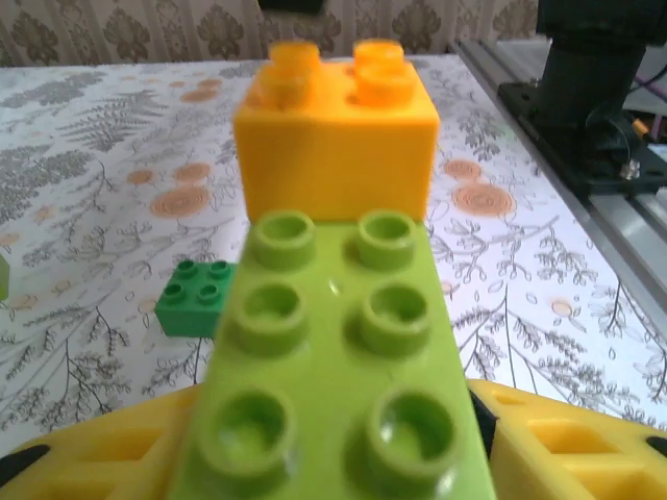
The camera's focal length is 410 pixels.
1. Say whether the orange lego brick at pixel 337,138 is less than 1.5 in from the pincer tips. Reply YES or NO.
NO
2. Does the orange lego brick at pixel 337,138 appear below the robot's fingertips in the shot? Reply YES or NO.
NO.
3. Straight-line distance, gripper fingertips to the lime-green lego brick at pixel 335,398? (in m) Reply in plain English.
Straight-line range from the fingertips to the lime-green lego brick at pixel 335,398: 0.047 m.
